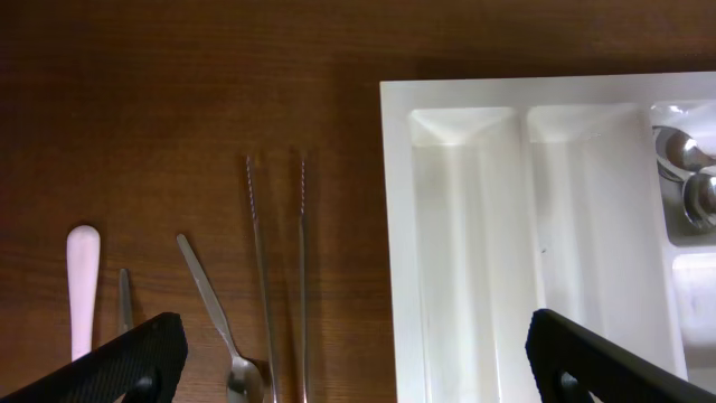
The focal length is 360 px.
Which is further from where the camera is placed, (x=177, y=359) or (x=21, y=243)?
(x=21, y=243)

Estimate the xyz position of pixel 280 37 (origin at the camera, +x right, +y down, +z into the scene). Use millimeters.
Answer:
(-64, -133, 291)

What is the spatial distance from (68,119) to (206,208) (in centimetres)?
13.0

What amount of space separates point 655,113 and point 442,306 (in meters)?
0.199

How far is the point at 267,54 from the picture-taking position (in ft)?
0.948

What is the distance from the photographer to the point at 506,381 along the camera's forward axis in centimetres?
25.8

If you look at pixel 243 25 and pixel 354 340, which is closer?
pixel 354 340

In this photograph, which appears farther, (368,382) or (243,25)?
(243,25)

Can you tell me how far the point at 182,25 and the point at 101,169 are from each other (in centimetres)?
13.1

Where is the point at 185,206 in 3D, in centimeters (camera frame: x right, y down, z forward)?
(-13.1, 0.3, 27.2)

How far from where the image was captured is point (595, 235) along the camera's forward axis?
0.898ft

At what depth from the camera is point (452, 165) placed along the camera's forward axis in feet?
0.917

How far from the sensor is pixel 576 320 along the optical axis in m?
0.269

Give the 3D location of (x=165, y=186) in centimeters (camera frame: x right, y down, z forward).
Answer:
(-14.7, -1.2, 27.3)

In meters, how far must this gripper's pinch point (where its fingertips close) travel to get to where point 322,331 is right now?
0.180

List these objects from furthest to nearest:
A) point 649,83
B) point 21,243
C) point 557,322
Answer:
point 21,243 > point 649,83 > point 557,322

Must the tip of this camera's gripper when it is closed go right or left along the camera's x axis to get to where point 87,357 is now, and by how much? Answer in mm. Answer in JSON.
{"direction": "left", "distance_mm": 51}

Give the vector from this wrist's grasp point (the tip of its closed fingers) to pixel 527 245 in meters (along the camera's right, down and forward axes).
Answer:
(0.108, -0.006, 0.135)

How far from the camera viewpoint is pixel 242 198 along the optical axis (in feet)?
0.898

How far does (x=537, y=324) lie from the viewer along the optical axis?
0.301ft

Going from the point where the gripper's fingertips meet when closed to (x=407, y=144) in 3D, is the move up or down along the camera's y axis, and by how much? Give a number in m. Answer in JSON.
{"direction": "up", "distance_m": 0.070}

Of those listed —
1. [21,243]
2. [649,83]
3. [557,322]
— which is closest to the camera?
[557,322]

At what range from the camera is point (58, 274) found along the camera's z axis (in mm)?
264

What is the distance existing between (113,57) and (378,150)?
0.223 meters

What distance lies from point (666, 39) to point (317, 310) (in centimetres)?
35.9

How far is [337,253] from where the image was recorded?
0.887ft

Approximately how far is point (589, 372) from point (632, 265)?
0.730 feet
